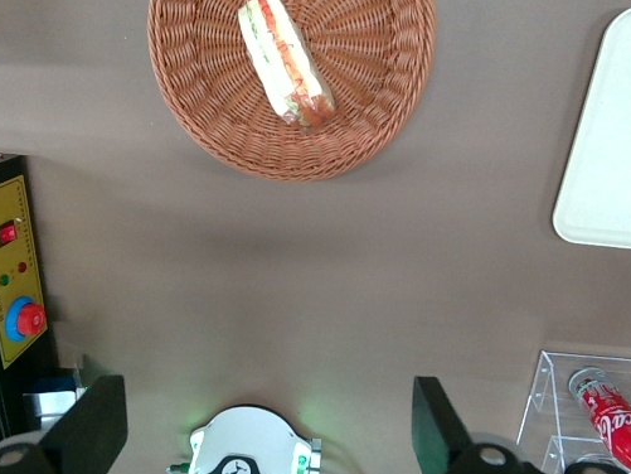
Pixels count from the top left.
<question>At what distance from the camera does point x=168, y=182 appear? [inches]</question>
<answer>24.2 inches</answer>
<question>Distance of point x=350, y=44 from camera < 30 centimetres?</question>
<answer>No</answer>
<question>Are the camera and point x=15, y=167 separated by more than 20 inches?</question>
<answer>Yes</answer>
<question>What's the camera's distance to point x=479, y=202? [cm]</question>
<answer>59.3 centimetres</answer>
